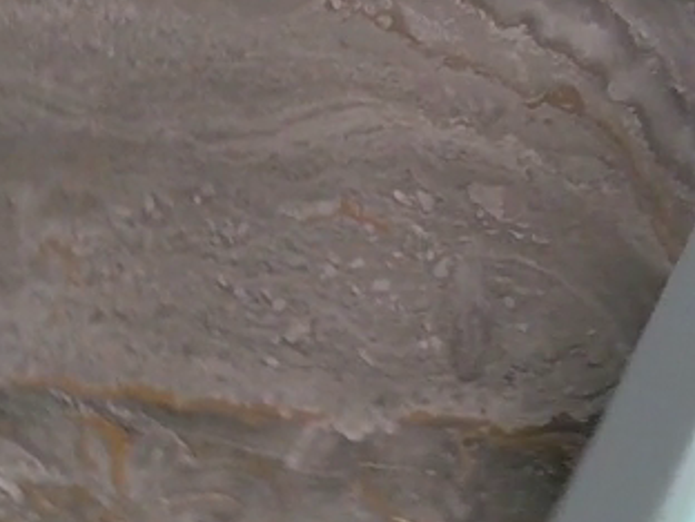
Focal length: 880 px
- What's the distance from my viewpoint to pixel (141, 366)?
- 20.2 cm
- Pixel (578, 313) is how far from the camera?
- 21.4 cm
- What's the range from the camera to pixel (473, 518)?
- 20.0 cm
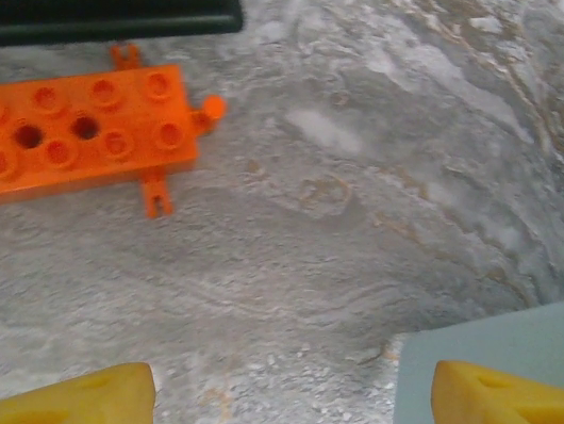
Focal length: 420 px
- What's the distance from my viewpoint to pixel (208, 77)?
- 15.9 cm
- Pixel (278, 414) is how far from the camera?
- 15.3 cm
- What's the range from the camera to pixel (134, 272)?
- 14.6 cm
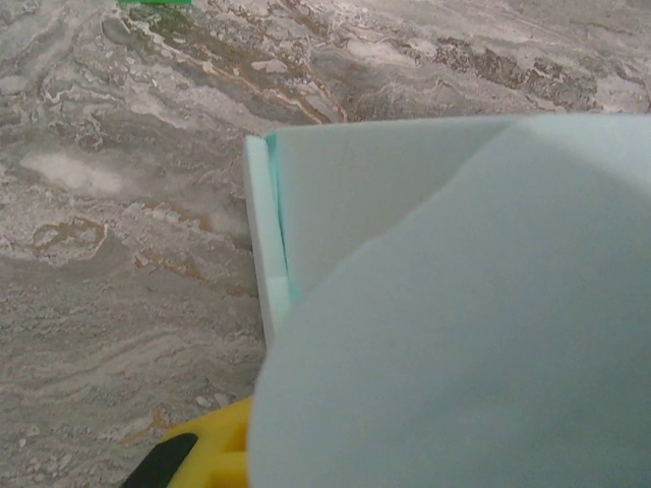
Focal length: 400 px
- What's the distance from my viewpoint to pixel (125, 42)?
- 17.0 cm
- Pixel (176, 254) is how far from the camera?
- 14.3 cm
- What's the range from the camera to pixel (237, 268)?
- 14.7 cm
